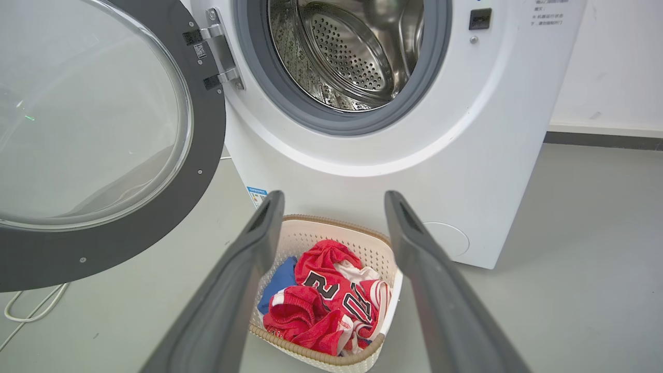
What's the camera depth reading for the drum at <352, 57>? Answer in a sentence.
The camera is separated from the drum at <352, 57> by 755 millimetres.
Checking: how far is point <599, 18> from my camera right now? Answer in a sentence.
The z-distance from the camera to point <599, 18> is 630 millimetres.
Compare the depth of point <185, 122> and point <90, 294>. Which is farther? Answer in a sentence.
Seen from the camera, of point <185, 122> and point <90, 294> the further one is point <90, 294>.
Give me the direct distance from the drum at <352, 57> to point <536, 145>. Answer in a sentence.
A straight line from the drum at <352, 57> to point <536, 145> would be 565 millimetres long.
How far does point <454, 94> sit from point <185, 122>? Answer in a sentence.
The direct distance between point <185, 122> and point <454, 94> works out to 449 millimetres.
Can you see whether point <536, 145> or point <321, 89> is farther from the camera? Answer in a sentence.
Of point <536, 145> and point <321, 89>, the camera is farther from point <321, 89>.
